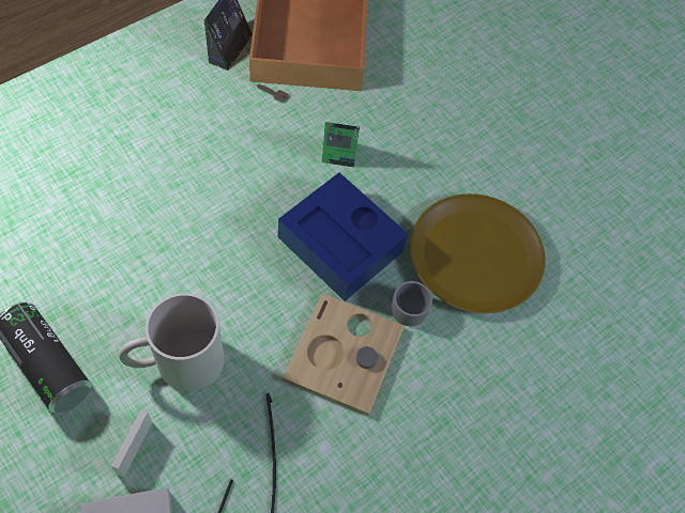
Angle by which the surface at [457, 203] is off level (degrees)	32
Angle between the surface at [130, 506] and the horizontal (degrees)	0
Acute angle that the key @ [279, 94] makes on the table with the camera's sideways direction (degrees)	28
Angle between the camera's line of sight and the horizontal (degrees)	61
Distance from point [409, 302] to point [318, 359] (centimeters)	14
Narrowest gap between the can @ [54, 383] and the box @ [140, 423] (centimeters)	7
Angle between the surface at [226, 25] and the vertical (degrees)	20
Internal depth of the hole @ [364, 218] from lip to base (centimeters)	1
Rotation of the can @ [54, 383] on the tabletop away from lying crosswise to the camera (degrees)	50
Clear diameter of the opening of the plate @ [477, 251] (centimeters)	18
